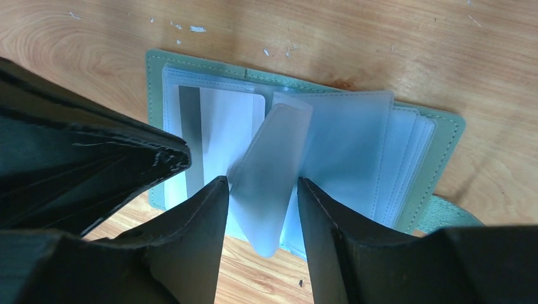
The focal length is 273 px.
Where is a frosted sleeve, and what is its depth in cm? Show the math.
Position in the image: (269, 166)
Opposite edges: (230, 165), (294, 183)
Size in the image = sqrt((294 - 230)**2 + (183 - 165)**2) = 66 px
True size ~ 3.6 cm
Distance from the camera = focal length * true size / size in the image = 273 * 3.6 / 66 = 14.9 cm
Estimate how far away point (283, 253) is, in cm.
17.7
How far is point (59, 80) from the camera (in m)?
0.176
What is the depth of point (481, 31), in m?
0.106
